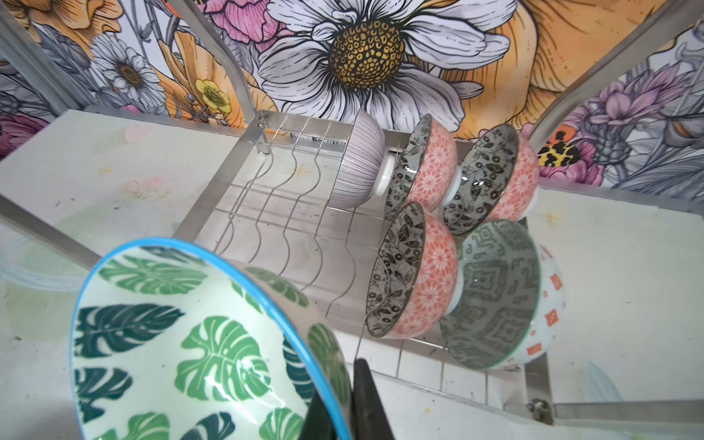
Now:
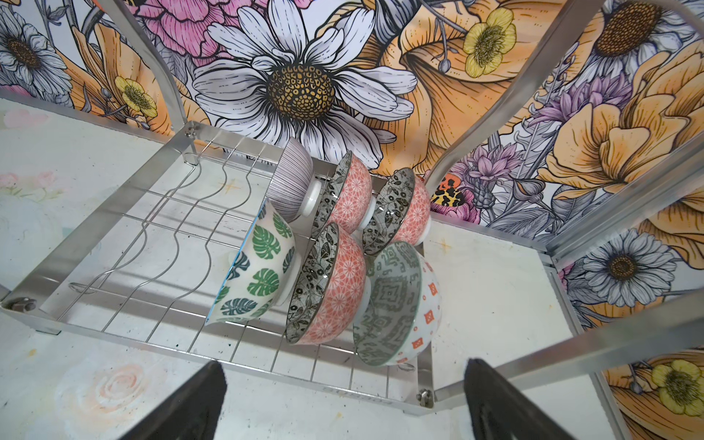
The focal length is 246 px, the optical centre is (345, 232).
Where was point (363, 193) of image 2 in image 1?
[448, 163]
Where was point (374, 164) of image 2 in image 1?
[453, 126]
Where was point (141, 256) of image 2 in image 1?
[231, 245]
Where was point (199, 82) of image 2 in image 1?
[264, 68]
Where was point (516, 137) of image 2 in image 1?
[679, 54]
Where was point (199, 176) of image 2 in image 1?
[272, 164]
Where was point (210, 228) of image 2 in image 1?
[286, 215]
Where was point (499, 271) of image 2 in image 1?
[637, 248]
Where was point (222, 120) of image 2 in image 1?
[287, 104]
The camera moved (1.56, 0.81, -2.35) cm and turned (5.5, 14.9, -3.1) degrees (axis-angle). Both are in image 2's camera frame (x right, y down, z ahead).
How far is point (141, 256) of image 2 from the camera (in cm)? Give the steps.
Same point in image 1: (231, 245)
Lens distortion: small
With the camera's turn undone = (231, 245) rotated by (-5.5, -14.9, 3.1) degrees = (137, 264)
Parallax in y = 264 - 256 = 8 px, too small to triangulate
Estimated depth ≈ 30.7 cm
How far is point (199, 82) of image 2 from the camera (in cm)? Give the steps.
Same point in image 1: (264, 68)
Lens distortion: small, but non-square pixels can throw off triangulation
Estimated depth ≈ 38.4 cm
